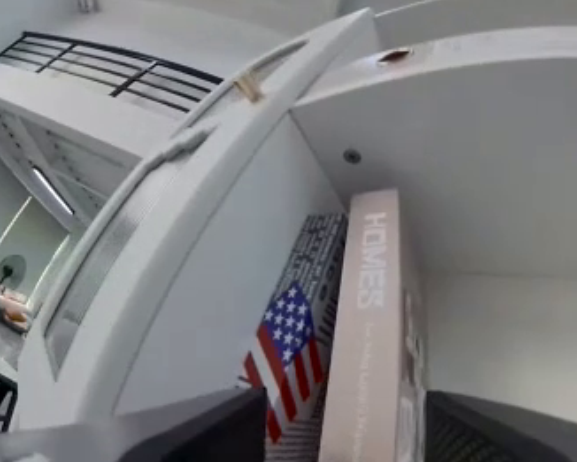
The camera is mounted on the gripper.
Operator: depth check: point (138,66) vs point (351,452), which is farther
Robot: point (138,66)
Operator: Is it the case that point (496,420) lies farther from the camera than the flag book at pixel (284,367)?
Robot: no
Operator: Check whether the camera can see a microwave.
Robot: no
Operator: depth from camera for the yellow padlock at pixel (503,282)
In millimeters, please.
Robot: I can't find the yellow padlock in this picture.
